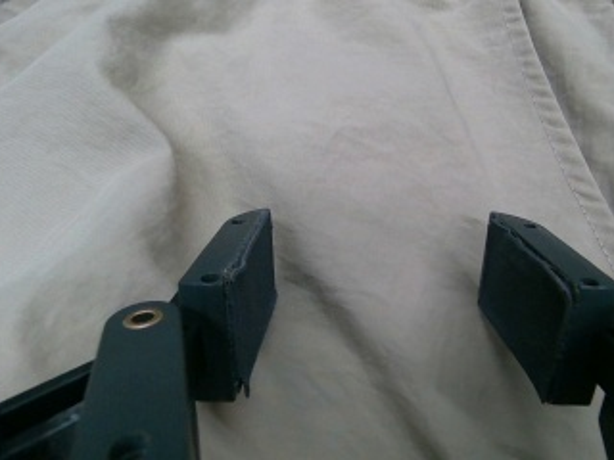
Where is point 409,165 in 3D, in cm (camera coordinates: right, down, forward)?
(3.5, -2.2, 13.8)

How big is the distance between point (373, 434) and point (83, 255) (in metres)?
0.088

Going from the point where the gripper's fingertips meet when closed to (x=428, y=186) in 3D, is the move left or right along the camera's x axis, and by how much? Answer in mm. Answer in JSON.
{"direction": "right", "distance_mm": 21}

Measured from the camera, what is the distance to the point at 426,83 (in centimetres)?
15.6

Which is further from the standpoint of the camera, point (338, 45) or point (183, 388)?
point (338, 45)

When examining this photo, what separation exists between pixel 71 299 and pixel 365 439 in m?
0.081

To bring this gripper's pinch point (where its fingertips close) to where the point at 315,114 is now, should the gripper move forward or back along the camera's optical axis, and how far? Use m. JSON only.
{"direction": "forward", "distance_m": 0.037}

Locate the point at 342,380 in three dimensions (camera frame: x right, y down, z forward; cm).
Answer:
(0.9, 3.8, 10.4)

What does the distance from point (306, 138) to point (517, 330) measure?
8.9 cm

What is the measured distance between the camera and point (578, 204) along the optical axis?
125 millimetres

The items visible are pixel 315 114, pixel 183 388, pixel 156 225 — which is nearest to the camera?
pixel 183 388

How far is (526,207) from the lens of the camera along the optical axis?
0.126 meters

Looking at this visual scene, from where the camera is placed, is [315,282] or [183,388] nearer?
[183,388]

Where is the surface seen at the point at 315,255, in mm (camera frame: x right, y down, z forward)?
(3, 8, 122)

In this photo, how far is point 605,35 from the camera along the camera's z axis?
0.521 ft

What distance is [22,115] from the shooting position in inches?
5.89

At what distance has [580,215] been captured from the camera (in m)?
0.123

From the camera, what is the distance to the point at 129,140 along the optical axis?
145 mm

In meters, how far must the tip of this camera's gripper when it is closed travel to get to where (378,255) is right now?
0.011

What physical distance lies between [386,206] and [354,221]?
12 millimetres

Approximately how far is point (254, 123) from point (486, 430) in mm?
115

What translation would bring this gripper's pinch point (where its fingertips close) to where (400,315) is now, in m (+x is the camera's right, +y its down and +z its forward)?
(0.006, 0.016, -0.002)

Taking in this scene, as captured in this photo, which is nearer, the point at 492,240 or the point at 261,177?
the point at 492,240

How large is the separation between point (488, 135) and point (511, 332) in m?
0.083

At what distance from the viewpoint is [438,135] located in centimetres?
14.4

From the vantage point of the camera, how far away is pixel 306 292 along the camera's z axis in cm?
11.9

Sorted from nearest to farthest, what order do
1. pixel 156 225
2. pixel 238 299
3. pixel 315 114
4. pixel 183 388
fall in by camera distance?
pixel 183 388, pixel 238 299, pixel 156 225, pixel 315 114
